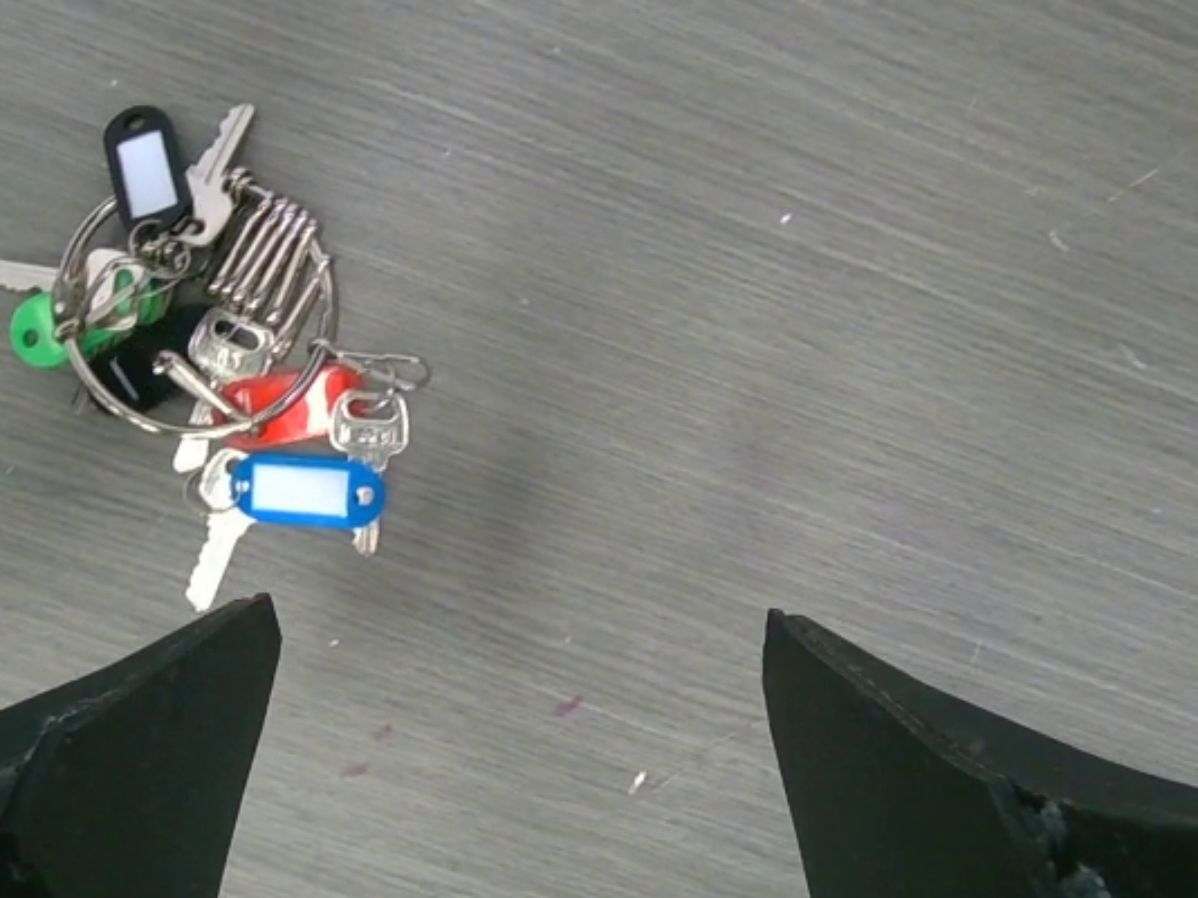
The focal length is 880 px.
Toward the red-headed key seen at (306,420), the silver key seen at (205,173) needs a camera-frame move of 2.9 cm right, 7.5 cm down and 1.0 cm forward.
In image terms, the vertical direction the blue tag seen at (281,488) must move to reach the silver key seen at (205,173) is up.
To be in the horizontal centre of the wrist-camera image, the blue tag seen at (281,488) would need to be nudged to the right.
